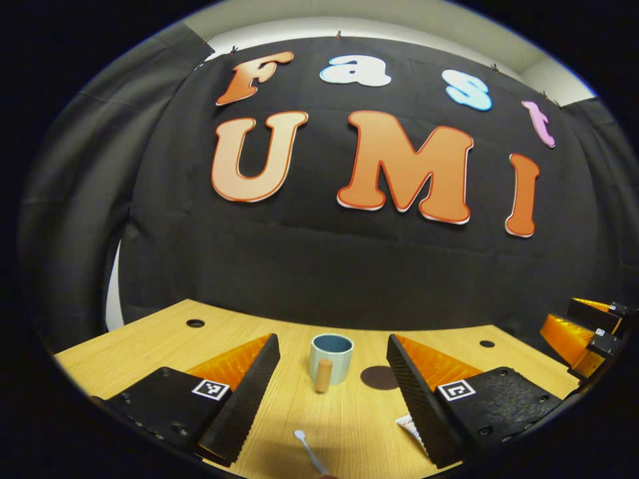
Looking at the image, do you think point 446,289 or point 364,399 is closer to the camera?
point 364,399

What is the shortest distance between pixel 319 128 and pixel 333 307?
563mm

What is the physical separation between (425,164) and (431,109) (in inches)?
9.39

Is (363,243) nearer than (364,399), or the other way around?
(364,399)

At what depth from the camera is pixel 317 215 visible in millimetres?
532

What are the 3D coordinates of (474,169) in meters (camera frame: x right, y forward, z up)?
(0.434, 0.452, 0.229)

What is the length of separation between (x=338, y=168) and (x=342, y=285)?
1.145 ft

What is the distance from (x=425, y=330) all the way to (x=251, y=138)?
0.851 m

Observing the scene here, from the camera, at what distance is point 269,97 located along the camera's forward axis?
50.5 centimetres

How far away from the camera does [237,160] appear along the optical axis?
0.539 meters

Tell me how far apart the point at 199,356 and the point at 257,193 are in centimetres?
51.6

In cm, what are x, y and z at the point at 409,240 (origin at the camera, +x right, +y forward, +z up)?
(23.3, 52.0, -0.2)

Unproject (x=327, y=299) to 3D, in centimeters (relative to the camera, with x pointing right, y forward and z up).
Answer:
(2.2, 56.9, -19.0)

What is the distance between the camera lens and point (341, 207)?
525 mm

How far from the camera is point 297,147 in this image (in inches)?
20.14

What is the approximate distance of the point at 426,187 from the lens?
1.588ft

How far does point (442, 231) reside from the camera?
0.514 meters

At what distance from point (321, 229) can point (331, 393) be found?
43.8 centimetres

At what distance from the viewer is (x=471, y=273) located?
499 mm

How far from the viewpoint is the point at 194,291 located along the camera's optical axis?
0.620 meters

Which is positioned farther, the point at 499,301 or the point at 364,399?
the point at 499,301
